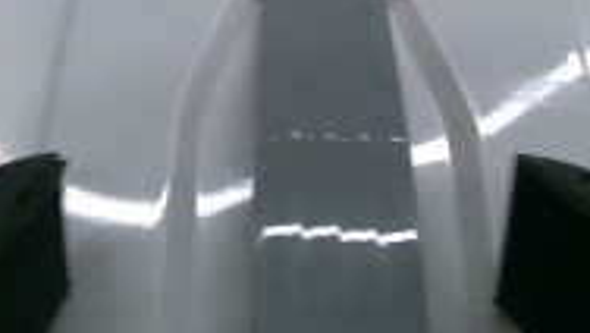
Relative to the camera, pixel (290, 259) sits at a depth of 99mm.
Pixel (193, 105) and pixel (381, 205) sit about 39mm from each other.
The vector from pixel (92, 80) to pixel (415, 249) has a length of 65mm.
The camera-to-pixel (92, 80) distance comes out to 124mm.
